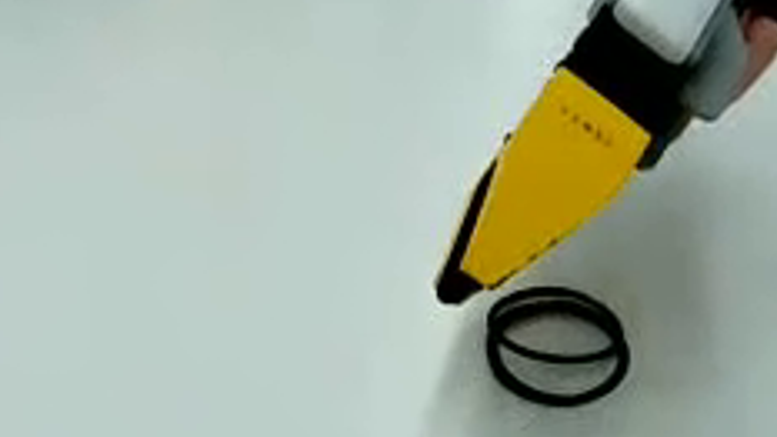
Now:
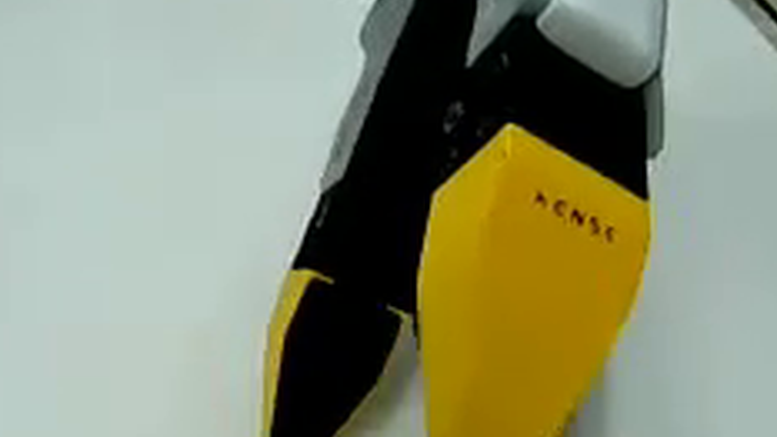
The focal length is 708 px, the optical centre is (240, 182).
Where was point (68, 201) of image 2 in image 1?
[158, 228]
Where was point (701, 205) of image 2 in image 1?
[768, 243]
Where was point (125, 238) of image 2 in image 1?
[213, 266]
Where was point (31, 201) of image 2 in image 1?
[123, 227]
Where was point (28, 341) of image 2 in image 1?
[118, 364]
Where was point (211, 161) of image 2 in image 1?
[297, 191]
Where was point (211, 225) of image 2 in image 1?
[296, 255]
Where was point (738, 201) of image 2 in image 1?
out of view
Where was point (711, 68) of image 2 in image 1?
out of view
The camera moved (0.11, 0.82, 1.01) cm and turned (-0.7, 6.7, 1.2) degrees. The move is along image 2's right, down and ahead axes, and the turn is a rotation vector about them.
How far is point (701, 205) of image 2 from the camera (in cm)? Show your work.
Match in image 1: (768, 243)
Lens distortion: too large to triangulate
Estimated depth ≈ 22.8 cm
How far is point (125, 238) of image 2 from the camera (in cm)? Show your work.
Match in image 1: (213, 266)
Lens distortion: small
With the camera's turn undone = (213, 266) rotated by (0.7, -6.7, -1.2) degrees = (131, 260)
Disparity in y = 260 - 238 = 22 px
Pixels from centre = 260 - 182 = 78 px
Depth = (focal length * move down - pixels from centre * move ahead) / disparity = (708 * 0.82 - 78 * 1.01) / 22 = (580.56 - 78.78) / 22 = 501.78 / 22 = 22.8 cm
